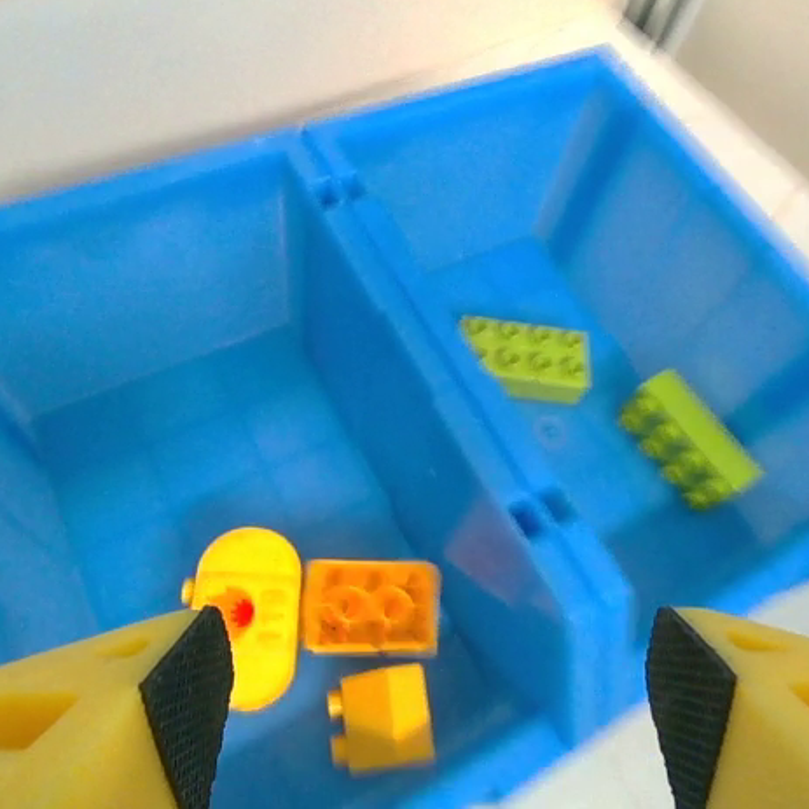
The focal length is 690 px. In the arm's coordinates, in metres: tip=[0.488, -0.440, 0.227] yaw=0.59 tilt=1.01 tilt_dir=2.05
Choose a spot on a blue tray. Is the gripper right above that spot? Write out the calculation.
Blue tray: at (137, 364)
Going straight down, the gripper lands at: (355, 743)
Error right in the picture: about -0.106 m
Error up in the picture: about 0.151 m
Picture right, in the arm's axes = (cos(yaw), sin(yaw)) = (cos(0.59), sin(0.59)) = (0.831, 0.556)
Picture up, in the arm's axes = (-sin(yaw), cos(yaw)) = (-0.556, 0.831)
Move = error right * picture right + error up * picture up = -0.106 * (0.831, 0.556) + 0.151 * (-0.556, 0.831) = (-0.172, 0.067) m
Goal = tip + move = (0.488, -0.440) + (-0.172, 0.067) = (0.316, -0.373) m
Length of the move = sqrt((-0.172)^2 + 0.067^2) = 0.185 m
Lined up (within 0.02 m)? 0.185 >= 0.02, so no
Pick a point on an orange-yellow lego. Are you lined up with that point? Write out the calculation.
Orange-yellow lego: at (362, 607)
Going straight down, the gripper lands at: (355, 743)
Error right in the picture: about -0.001 m
Error up in the picture: about 0.045 m
Picture right, in the arm's axes = (cos(yaw), sin(yaw)) = (cos(0.59), sin(0.59)) = (0.831, 0.556)
Picture up, in the arm's axes = (-sin(yaw), cos(yaw)) = (-0.556, 0.831)
Move = error right * picture right + error up * picture up = -0.001 * (0.831, 0.556) + 0.045 * (-0.556, 0.831) = (-0.026, 0.037) m
Goal = tip + move = (0.488, -0.440) + (-0.026, 0.037) = (0.462, -0.403) m
Length of the move = sqrt((-0.026)^2 + 0.037^2) = 0.045 m
Lined up (within 0.02 m)? 0.045 >= 0.02, so no
